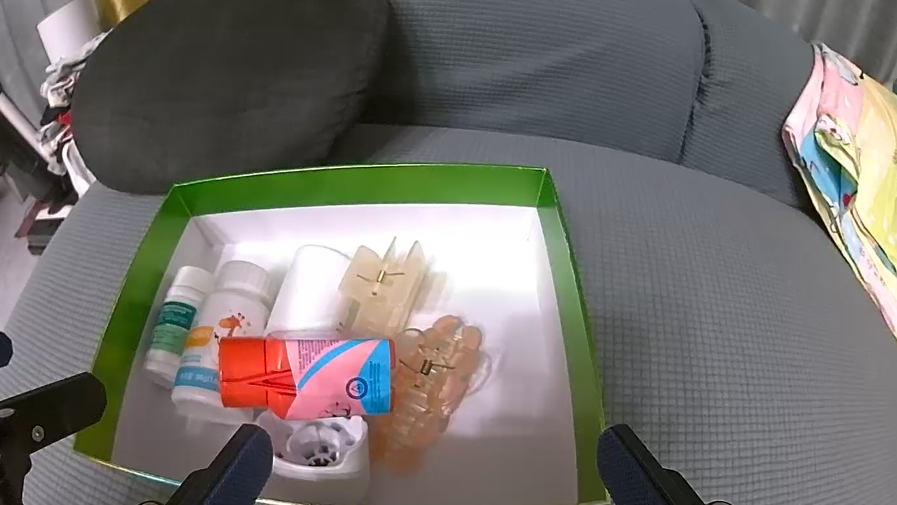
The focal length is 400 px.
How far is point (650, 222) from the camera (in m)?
0.321
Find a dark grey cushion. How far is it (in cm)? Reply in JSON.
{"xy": [233, 63], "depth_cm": 26.6}
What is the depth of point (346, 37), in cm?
24.8
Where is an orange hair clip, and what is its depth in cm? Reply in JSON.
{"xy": [433, 388], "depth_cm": 20.4}
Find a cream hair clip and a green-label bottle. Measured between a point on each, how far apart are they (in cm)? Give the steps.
Cream hair clip: pixel (383, 282), depth ≈ 23.1 cm
Green-label bottle: pixel (177, 319), depth ≈ 22.0 cm
Offset in the image plane ≈ 13.8 cm
Depth offset = 23.1 − 22.0 = 1.1 cm
Total distance = √(offset in the image plane² + depth offset²) = √(13.8² + 1.1²) = 13.8 cm
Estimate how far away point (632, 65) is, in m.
0.345
